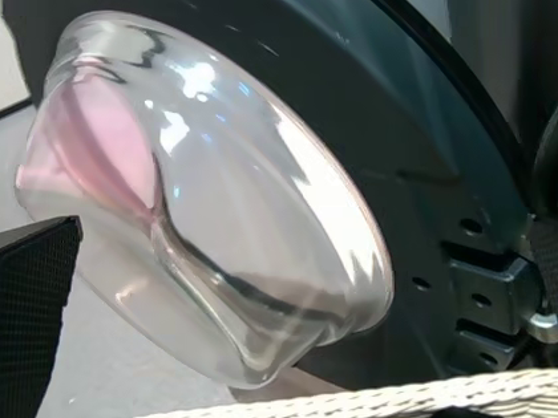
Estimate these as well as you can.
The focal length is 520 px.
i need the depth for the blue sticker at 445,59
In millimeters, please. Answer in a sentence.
I can't see the blue sticker here.

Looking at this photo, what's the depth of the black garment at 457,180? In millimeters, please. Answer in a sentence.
There isn't a black garment in this view.

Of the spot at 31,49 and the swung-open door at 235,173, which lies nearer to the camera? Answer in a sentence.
The swung-open door at 235,173 is closer to the camera.

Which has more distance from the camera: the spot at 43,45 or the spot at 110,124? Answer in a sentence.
I think the spot at 43,45.

